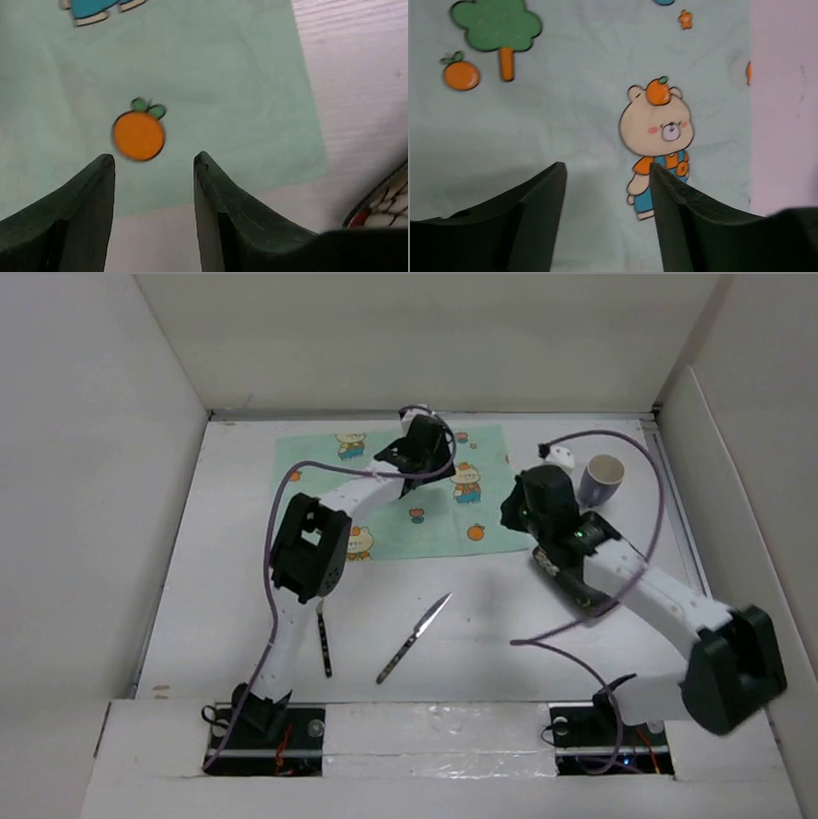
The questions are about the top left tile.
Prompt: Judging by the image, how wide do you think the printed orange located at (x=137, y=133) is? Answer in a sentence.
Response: I'd estimate 3.4 centimeters.

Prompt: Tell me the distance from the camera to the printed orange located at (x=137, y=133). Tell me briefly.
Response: Roughly 25.5 centimeters.

